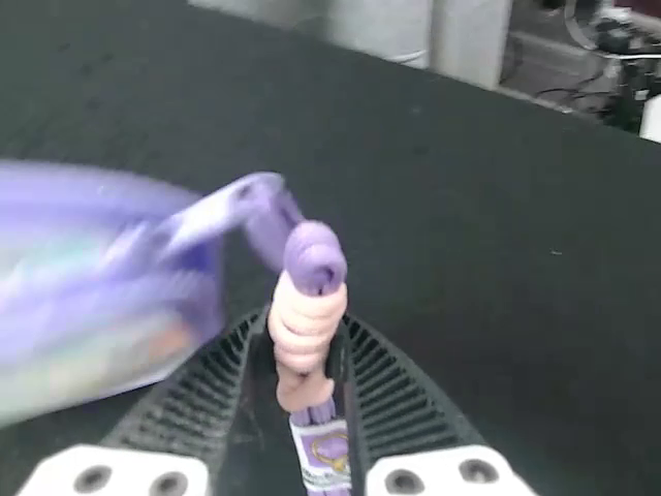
Input: Calculate the distance from the spot at pixel (x=531, y=346) to the spot at pixel (x=419, y=478).
[a] 22.0 cm
[b] 15.1 cm
[c] 31.9 cm
Output: a
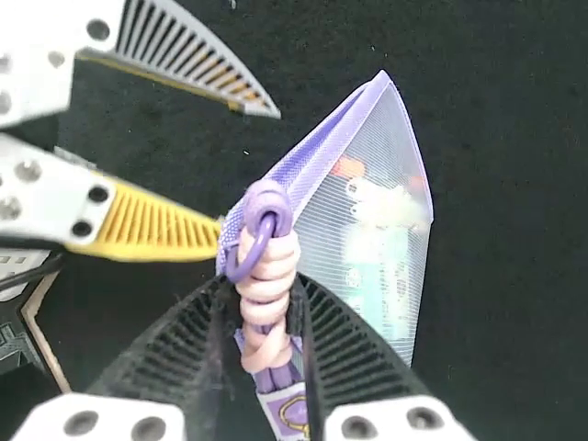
Input: Calculate the distance from the spot at pixel (x=332, y=404) to the small purple tag located at (x=289, y=414).
[a] 5.6 cm
[b] 9.9 cm
[c] 17.4 cm
Output: a
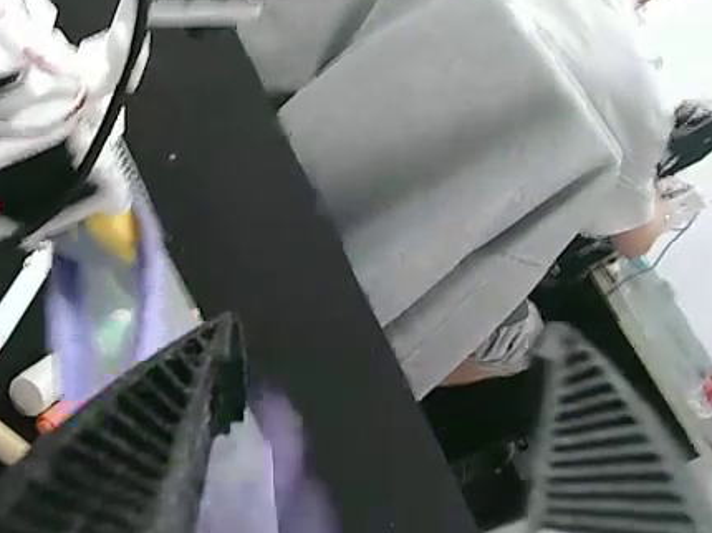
Input: Calculate the distance from the white stick located at (x=10, y=305) to the spot at pixel (x=128, y=356).
[a] 11.2 cm
[b] 7.7 cm
[c] 16.3 cm
Output: a
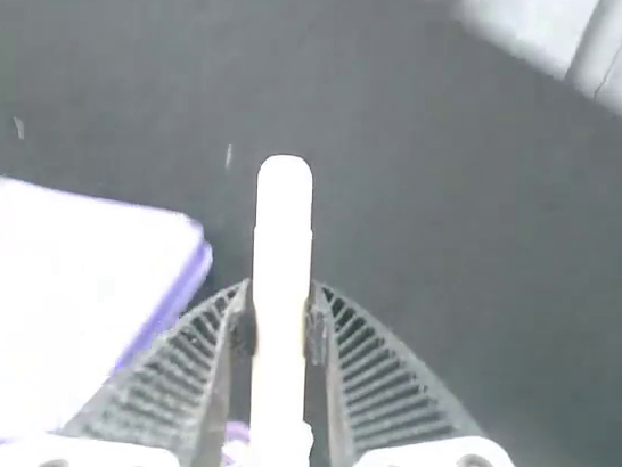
Input: Calculate the distance from the white stick located at (x=284, y=234) to the spot at pixel (x=238, y=332).
[a] 1.0 cm
[b] 2.6 cm
[c] 1.6 cm
[d] 4.3 cm
Output: b
